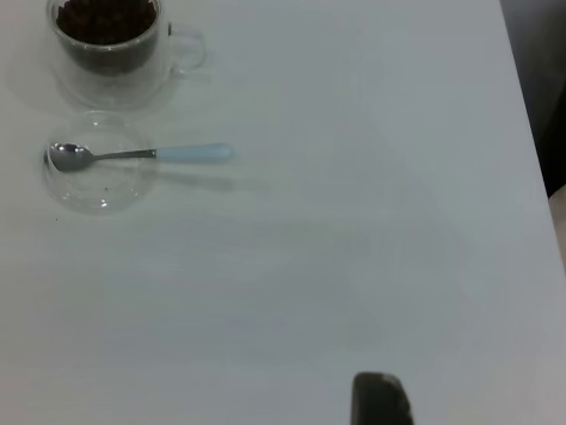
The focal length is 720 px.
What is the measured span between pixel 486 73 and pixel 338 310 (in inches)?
10.70

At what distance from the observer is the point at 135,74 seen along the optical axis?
0.567 metres

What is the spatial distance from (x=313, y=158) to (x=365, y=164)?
0.137 ft

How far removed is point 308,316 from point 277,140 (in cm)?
15.3

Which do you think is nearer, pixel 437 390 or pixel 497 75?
pixel 437 390

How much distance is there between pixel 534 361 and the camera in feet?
1.665

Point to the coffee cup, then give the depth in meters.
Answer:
(108, 35), 0.547 meters

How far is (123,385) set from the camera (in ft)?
1.510

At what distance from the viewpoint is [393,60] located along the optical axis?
2.097 feet

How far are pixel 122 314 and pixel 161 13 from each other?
22.5 centimetres

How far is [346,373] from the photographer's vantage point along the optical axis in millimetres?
485

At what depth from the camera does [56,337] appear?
0.471 metres

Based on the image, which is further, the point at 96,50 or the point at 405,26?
the point at 405,26

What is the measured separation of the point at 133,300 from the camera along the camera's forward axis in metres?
0.492

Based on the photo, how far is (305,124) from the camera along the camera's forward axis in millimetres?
590

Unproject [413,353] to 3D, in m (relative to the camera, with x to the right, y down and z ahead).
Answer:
(0.089, 0.096, 0.498)

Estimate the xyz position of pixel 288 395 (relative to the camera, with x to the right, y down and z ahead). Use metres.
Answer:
(0.003, 0.119, 0.471)

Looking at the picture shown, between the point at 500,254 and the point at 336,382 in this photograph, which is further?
the point at 500,254
